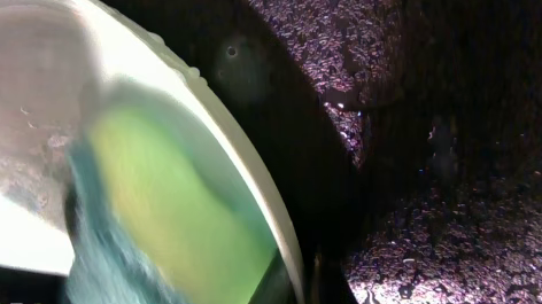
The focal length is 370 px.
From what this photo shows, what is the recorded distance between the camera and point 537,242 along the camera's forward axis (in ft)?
0.24

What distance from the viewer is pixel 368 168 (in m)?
0.09

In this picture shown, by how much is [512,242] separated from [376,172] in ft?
0.11

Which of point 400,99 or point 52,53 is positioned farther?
point 52,53

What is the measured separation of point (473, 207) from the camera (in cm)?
7.8

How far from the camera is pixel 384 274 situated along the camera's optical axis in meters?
0.09

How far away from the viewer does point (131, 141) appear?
0.371 ft

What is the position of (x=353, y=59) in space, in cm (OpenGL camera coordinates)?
(1.8, 2.0, -7.8)

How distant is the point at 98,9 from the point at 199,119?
0.127 ft

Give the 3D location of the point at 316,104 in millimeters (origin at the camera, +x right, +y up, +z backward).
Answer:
(11, 11, -85)

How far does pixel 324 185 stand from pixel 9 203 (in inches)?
4.93

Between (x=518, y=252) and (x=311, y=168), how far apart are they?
0.05 metres

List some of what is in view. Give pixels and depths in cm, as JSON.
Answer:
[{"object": "wet tray", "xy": [487, 108], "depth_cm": 7.0}, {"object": "blurred sponge", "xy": [167, 211], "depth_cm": 11.7}]

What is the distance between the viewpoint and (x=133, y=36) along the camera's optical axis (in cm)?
9.7

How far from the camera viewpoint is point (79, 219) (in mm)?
135

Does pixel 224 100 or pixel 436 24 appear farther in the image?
pixel 224 100

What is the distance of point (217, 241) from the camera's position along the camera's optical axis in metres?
0.11

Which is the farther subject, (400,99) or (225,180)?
(225,180)
